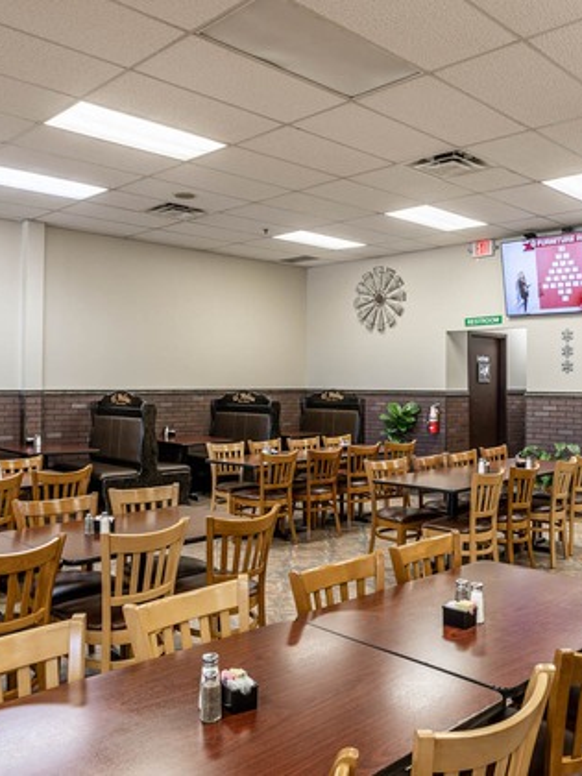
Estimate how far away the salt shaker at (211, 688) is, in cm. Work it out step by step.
Edges: (208, 652), (210, 724)
Actual span ≈ 17.1 cm
Span in the image = √((210 - 208)² + (724 - 652)²) = 72 px
Focal length ≈ 730 px
Distance = focal length · actual span / span in the image = 730 · 17.1 / 72 = 173.4 cm
